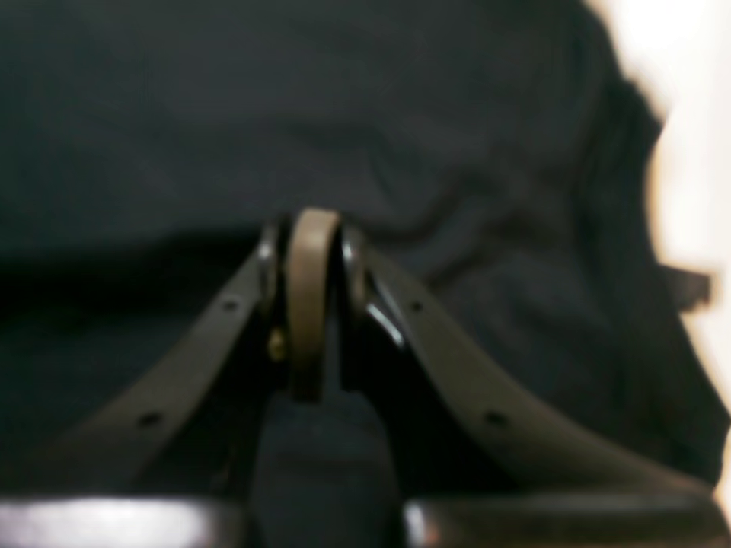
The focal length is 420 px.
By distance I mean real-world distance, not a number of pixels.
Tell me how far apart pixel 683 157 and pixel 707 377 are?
0.357 feet

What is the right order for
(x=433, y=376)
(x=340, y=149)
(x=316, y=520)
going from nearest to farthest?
(x=433, y=376) → (x=316, y=520) → (x=340, y=149)

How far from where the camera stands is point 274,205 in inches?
7.55

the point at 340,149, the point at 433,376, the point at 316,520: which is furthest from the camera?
the point at 340,149

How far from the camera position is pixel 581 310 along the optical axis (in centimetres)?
18.2

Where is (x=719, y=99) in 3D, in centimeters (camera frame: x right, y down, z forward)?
(18.6, -9.2, 23.5)

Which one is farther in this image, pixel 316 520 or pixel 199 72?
pixel 199 72

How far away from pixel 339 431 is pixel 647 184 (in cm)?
18.3

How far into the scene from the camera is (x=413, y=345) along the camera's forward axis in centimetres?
6.9

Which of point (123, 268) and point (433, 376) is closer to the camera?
point (433, 376)

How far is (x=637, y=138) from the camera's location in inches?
8.71

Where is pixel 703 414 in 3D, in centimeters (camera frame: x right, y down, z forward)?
(12.8, 5.4, 17.1)

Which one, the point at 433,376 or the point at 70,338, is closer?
the point at 433,376

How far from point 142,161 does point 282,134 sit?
71mm

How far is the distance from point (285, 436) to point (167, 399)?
107 millimetres

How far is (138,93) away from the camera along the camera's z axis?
21.2 cm

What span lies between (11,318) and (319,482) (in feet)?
0.47

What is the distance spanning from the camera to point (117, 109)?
0.21m

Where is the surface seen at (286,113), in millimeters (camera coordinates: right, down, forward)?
(-41, -83, 213)

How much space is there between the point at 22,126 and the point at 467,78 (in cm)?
23.5

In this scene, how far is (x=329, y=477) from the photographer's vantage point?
0.15 metres

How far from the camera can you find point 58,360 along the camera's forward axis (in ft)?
0.52

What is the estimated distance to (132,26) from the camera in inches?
9.09
